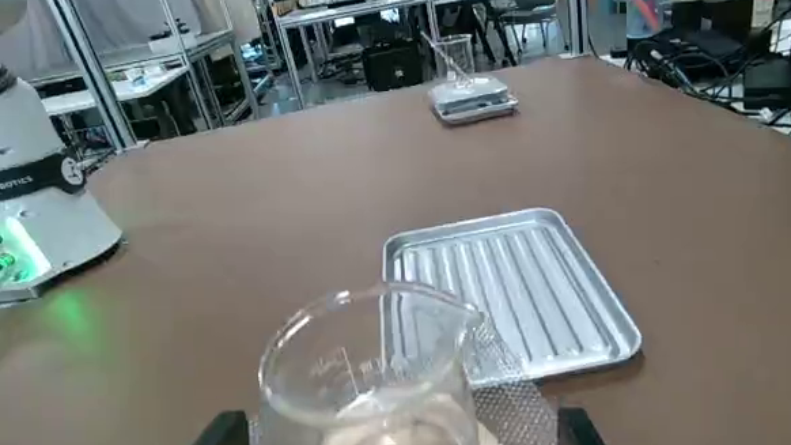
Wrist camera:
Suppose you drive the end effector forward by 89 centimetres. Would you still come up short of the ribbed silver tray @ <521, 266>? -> no
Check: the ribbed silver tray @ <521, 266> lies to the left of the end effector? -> no
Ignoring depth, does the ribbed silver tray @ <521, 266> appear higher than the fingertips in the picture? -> yes
